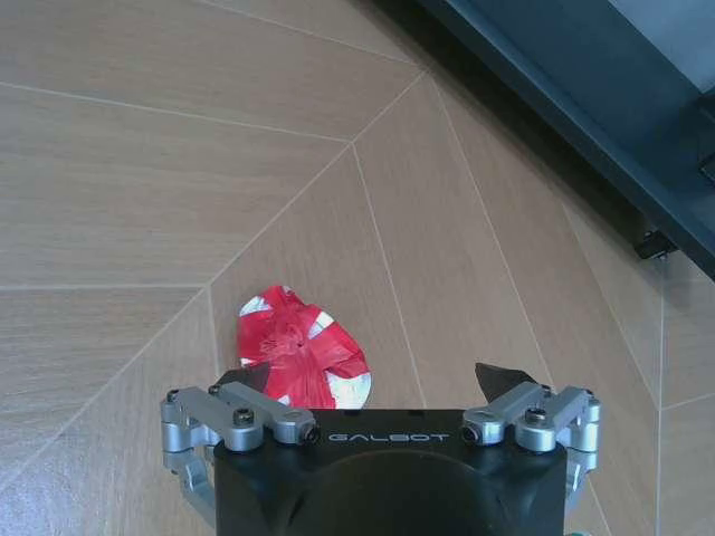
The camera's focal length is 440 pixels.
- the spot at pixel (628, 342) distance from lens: 47.0 cm
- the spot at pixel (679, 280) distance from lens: 58.2 cm
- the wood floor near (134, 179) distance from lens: 29.0 cm
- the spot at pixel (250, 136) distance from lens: 35.2 cm
